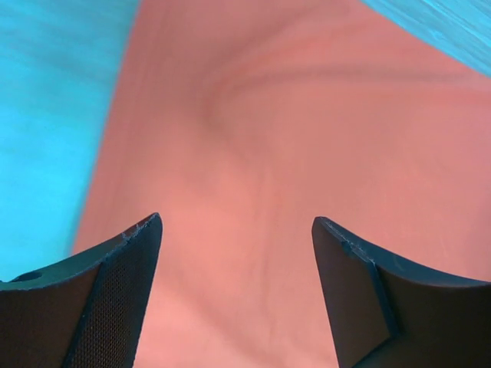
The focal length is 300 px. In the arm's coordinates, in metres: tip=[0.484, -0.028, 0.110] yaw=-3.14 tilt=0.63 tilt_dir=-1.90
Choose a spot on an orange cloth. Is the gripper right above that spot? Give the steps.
Orange cloth: pixel (265, 116)
Going straight down, the gripper lands at: (213, 177)
Gap right in the picture ≈ 0.038 m
Gap up in the picture ≈ 0.045 m
Picture right, in the arm's axes = (cos(yaw), sin(yaw)) = (cos(-3.14), sin(-3.14)) = (-1.000, -0.002)
Picture up, in the arm's axes = (-sin(yaw), cos(yaw)) = (0.002, -1.000)
Move = gap right · picture right + gap up · picture up = 0.038 · (-1.000, -0.002) + 0.045 · (0.002, -1.000) = (-0.038, -0.045) m
New position = tip + move = (0.484, -0.028) + (-0.038, -0.045) = (0.446, -0.073) m
Distance to move = √((-0.038)² + (-0.045)²) = 0.059 m
Lined up (within 0.02 m)? 0.059 ≥ 0.02, so no
